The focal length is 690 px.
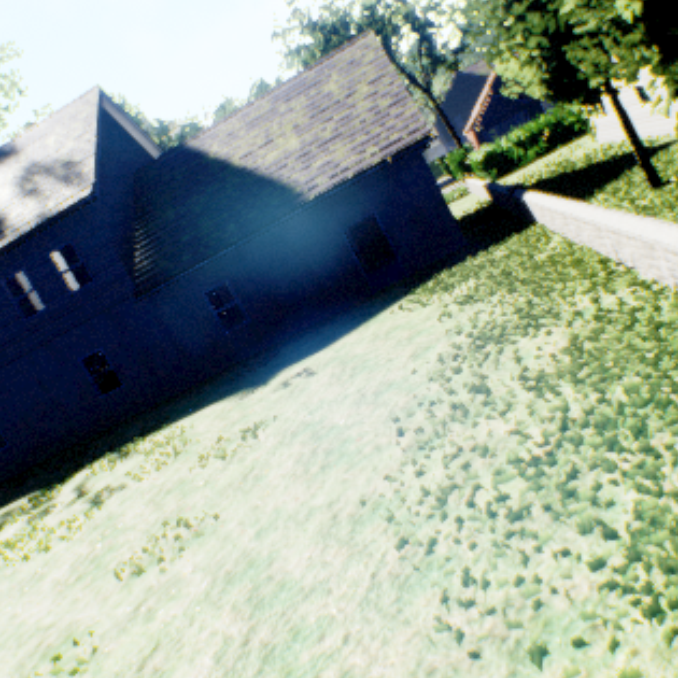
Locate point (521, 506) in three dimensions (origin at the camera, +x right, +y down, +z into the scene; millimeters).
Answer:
(1441, 1312, 5635)

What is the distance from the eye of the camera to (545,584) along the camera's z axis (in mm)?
4758

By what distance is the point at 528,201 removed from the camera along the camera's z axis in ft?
56.3

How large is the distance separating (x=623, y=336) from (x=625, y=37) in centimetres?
357

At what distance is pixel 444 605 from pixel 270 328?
17301 mm

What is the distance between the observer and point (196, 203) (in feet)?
76.1

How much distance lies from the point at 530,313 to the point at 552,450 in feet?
15.8

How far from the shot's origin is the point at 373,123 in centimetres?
2117

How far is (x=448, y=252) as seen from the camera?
68.2 ft

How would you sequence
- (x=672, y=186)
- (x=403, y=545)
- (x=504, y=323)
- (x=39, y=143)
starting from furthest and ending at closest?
(x=39, y=143)
(x=672, y=186)
(x=504, y=323)
(x=403, y=545)

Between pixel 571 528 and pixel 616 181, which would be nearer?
pixel 571 528

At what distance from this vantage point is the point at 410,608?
17.3 ft

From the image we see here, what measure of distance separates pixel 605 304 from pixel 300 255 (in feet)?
42.6

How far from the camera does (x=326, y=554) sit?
6747 mm

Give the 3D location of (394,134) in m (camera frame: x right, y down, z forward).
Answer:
(1.64, -6.20, 20.41)

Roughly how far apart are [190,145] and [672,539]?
2406cm

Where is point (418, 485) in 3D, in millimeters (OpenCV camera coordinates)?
(791, 1457, 7133)

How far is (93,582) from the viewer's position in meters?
9.38

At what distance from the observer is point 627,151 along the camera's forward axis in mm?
22096

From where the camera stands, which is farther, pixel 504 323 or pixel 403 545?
pixel 504 323

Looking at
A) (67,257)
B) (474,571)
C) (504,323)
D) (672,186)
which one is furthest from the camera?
(67,257)

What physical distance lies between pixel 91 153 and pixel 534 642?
73.4 ft

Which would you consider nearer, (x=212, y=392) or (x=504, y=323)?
(x=504, y=323)
